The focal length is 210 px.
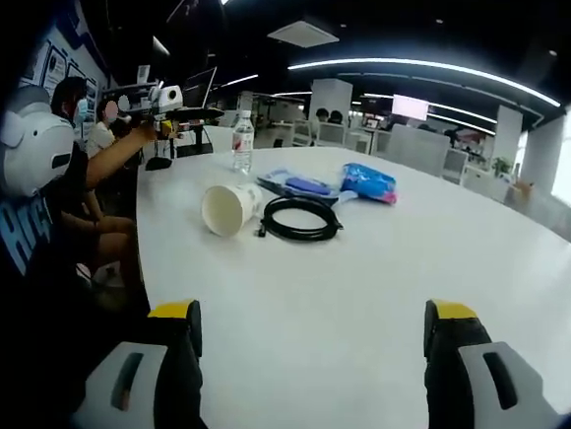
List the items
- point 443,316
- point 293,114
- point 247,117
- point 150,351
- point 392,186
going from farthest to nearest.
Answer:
point 293,114 > point 247,117 > point 392,186 > point 150,351 > point 443,316

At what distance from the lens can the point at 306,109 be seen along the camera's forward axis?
14.974 feet

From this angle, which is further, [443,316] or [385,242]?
[385,242]

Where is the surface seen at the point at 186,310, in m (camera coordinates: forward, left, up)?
(0.088, 0.050, -0.048)

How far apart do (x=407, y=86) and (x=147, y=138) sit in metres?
5.12

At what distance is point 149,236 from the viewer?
0.846 feet

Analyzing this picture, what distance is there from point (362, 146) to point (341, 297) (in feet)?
10.69

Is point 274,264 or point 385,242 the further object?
point 385,242

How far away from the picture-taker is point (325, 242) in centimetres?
29.4

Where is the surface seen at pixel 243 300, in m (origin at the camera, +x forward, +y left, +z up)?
(0.189, 0.042, -0.084)

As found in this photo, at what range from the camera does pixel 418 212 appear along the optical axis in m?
0.43

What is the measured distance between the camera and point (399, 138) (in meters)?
1.35

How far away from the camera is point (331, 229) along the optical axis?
311 millimetres

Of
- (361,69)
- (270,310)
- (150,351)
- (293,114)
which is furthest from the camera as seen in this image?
(293,114)

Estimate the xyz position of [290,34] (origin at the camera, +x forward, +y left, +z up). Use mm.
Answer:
(2431, -18, 2919)

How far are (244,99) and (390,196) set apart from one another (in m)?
5.26

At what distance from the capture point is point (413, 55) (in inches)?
95.78

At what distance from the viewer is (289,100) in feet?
15.08

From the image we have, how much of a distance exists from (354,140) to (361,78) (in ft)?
7.90

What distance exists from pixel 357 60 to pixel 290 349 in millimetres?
4715

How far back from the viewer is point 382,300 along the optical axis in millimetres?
195

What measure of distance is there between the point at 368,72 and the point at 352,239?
16.428 feet

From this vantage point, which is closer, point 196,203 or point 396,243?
point 396,243
